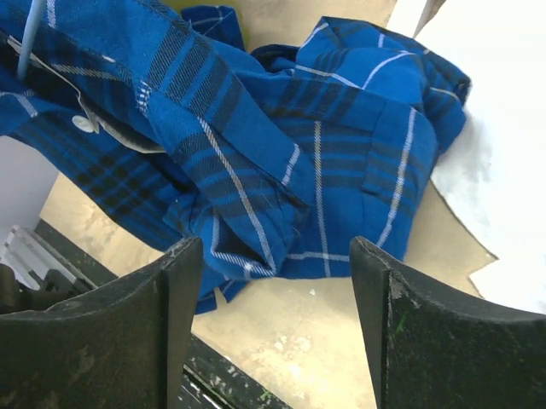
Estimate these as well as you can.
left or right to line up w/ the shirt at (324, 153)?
It's right for the shirt at (324, 153).

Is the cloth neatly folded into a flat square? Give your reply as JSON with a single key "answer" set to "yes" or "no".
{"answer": "no"}

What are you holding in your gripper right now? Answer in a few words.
Nothing; the gripper is open.

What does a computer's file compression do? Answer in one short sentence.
It encodes a file's data so that it takes up less storage space.

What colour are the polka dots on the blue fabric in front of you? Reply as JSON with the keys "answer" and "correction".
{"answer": null, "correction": "The blue fabric has no polka dots; it has a plaid pattern with dark and pale stripes."}

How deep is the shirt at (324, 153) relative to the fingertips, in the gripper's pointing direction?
65mm forward.

